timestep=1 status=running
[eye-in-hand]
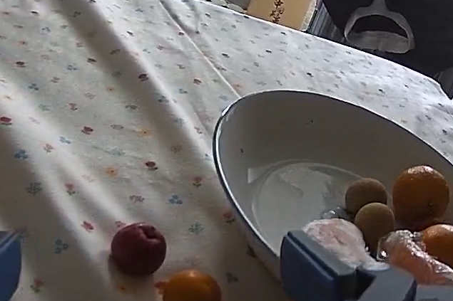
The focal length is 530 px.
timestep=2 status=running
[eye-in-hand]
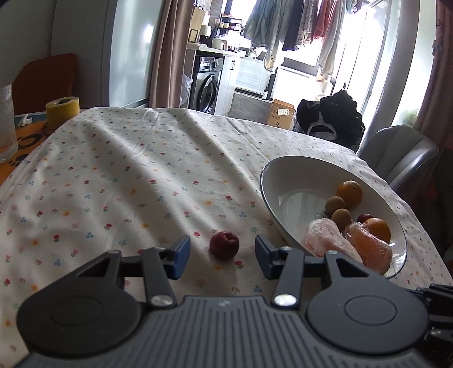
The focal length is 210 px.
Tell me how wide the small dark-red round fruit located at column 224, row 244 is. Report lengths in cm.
The estimated width of the small dark-red round fruit located at column 224, row 244 is 2.5 cm.
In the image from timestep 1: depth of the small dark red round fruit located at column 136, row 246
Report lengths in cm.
The distance from the camera to the small dark red round fruit located at column 136, row 246 is 23.3 cm.
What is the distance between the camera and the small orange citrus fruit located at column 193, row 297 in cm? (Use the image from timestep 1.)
The small orange citrus fruit located at column 193, row 297 has a depth from the camera of 21.7 cm.
